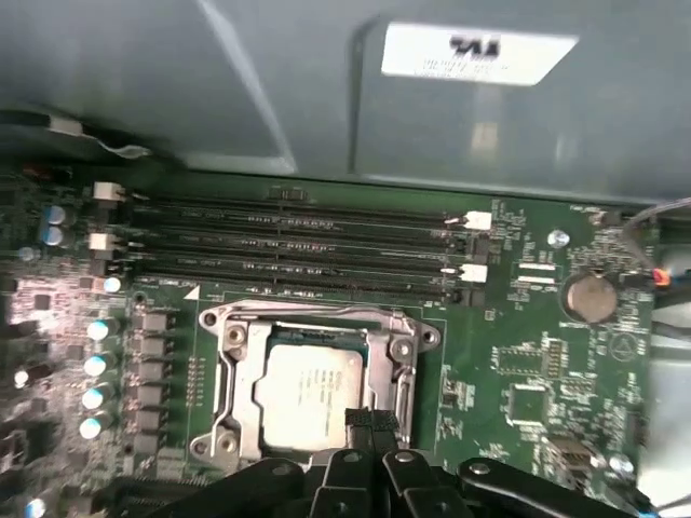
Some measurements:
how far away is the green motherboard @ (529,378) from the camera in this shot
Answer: 0.186 meters
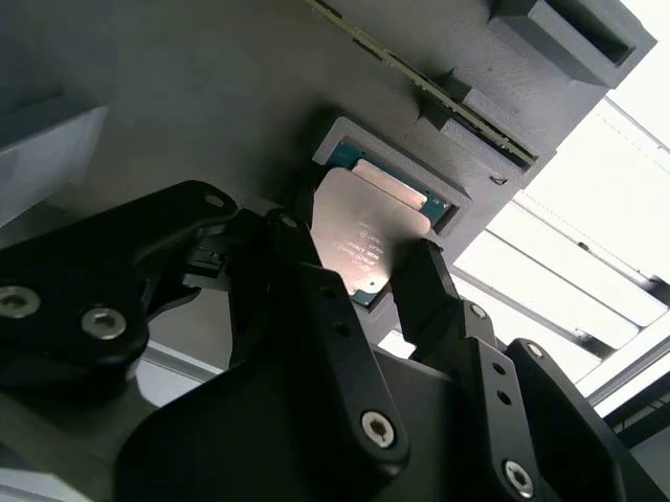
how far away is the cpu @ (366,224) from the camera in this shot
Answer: 0.144 meters
